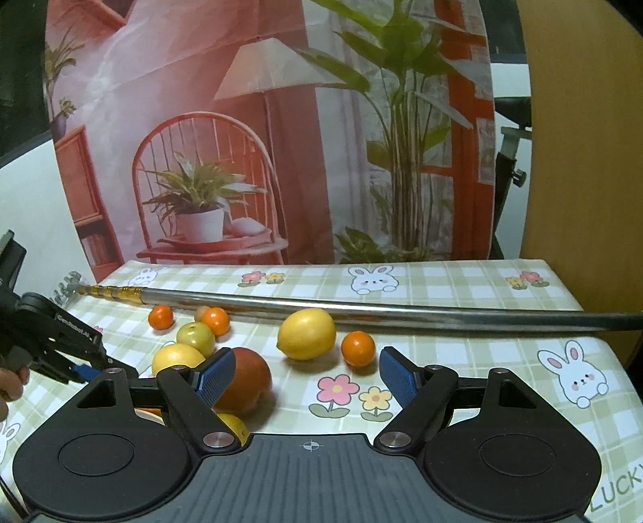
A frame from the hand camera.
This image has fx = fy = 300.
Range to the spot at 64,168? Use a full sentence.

In this image, the depth of the spot at 64,168 is roughly 69.0 centimetres.

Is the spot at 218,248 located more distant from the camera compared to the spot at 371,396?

yes

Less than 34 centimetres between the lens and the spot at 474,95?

no

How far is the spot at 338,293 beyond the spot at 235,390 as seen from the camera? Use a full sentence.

The spot at 338,293 sits deeper in the scene than the spot at 235,390, by 19.5 centimetres.

